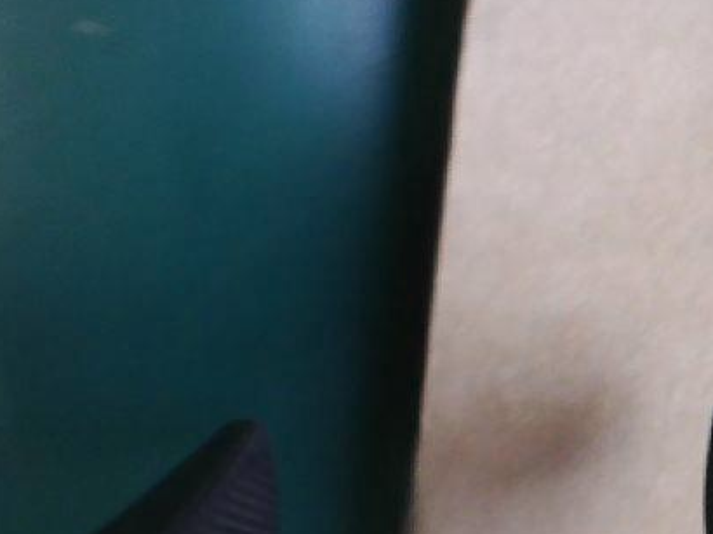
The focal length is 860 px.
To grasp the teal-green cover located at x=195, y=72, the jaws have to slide left.
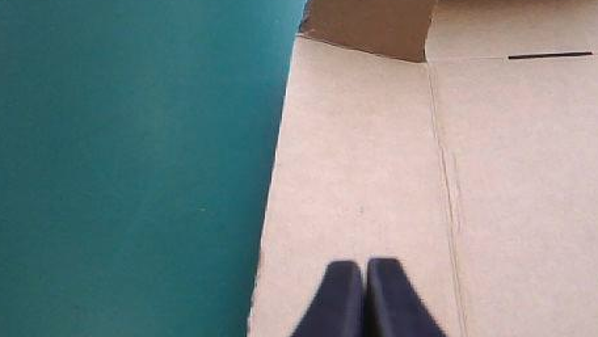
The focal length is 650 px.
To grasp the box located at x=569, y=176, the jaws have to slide right.
